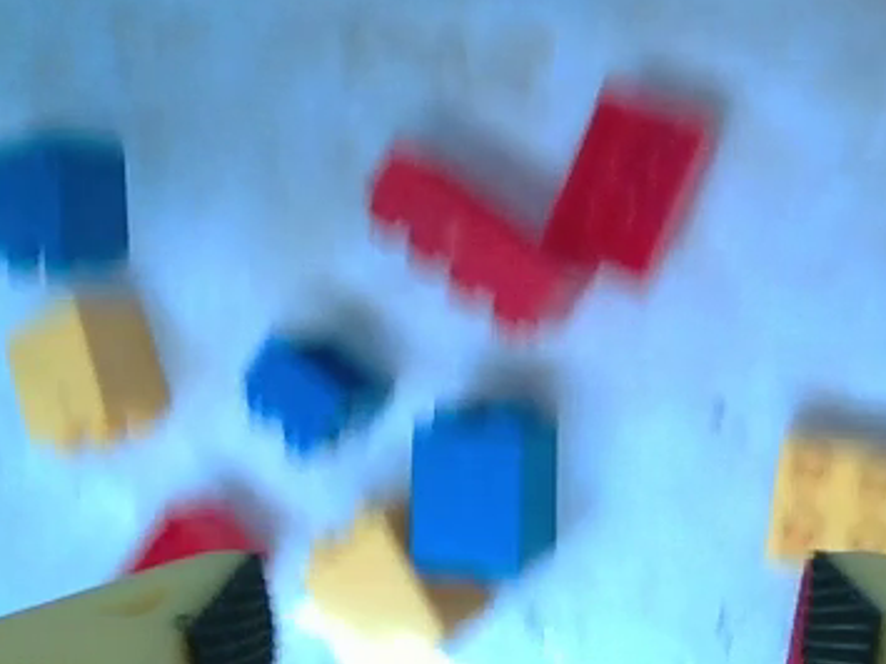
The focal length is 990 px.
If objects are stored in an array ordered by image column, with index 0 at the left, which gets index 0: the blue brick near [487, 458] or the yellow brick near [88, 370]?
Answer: the yellow brick
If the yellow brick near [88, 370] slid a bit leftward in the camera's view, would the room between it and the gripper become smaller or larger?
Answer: larger
